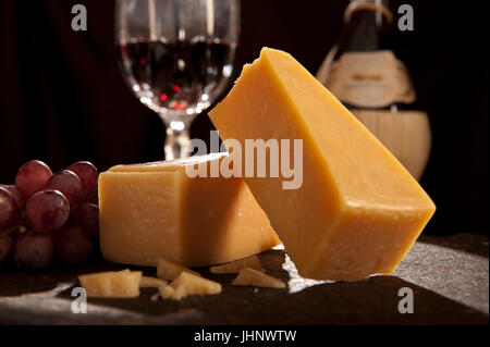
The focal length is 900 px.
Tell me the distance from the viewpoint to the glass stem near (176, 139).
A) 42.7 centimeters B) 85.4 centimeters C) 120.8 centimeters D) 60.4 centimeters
D) 60.4 centimeters

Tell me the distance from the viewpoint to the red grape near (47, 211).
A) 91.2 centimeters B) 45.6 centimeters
B) 45.6 centimeters

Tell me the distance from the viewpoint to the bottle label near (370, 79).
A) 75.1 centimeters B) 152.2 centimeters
A) 75.1 centimeters

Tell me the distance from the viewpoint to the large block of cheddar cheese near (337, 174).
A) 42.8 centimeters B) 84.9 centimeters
A) 42.8 centimeters

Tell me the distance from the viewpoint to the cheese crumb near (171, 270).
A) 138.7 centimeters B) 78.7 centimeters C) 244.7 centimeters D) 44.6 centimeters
D) 44.6 centimeters

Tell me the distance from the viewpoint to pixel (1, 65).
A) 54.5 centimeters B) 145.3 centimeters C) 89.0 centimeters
C) 89.0 centimeters

